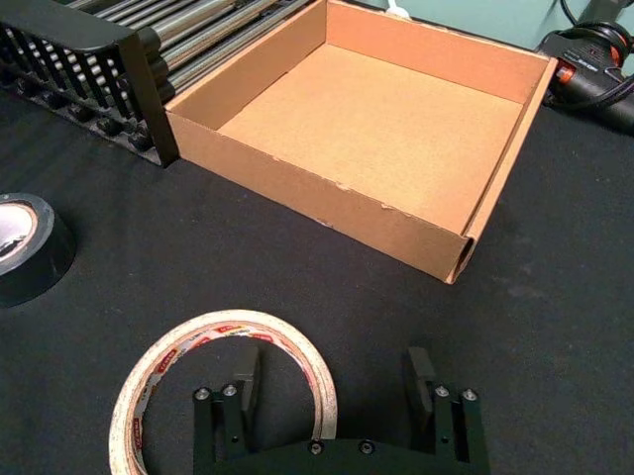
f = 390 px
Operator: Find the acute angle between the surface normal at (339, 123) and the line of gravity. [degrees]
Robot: about 0°
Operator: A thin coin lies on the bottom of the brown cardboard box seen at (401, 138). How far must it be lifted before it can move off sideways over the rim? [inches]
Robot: about 1.5 inches
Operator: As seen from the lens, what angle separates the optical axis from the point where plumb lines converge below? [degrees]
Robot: about 38°
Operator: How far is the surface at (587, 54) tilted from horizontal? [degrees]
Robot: about 28°
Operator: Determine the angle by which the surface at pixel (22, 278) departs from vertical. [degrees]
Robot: about 3°
